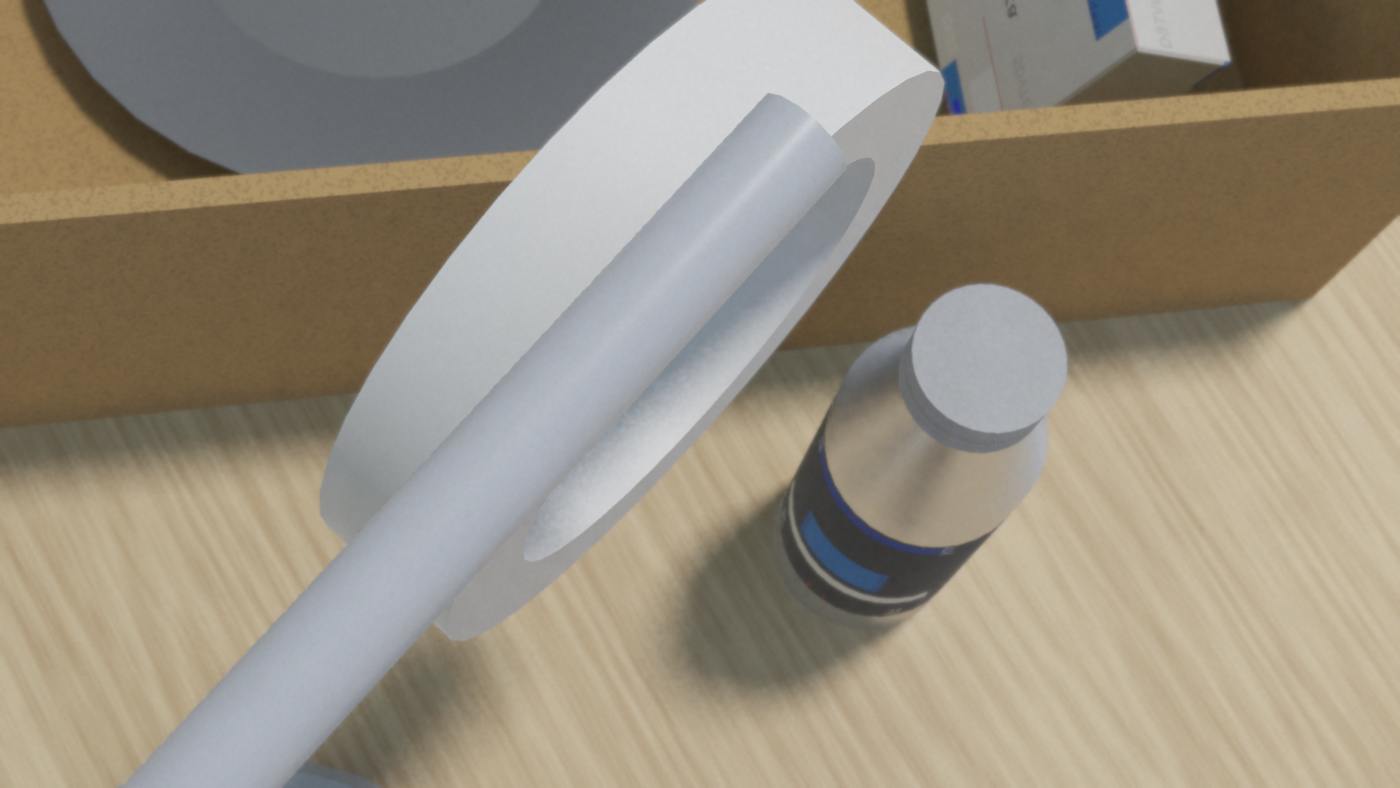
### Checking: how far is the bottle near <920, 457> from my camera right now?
405 millimetres

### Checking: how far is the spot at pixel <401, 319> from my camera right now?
472 millimetres

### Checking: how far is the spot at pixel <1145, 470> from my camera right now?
532 millimetres

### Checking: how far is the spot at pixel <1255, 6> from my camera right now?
555 millimetres

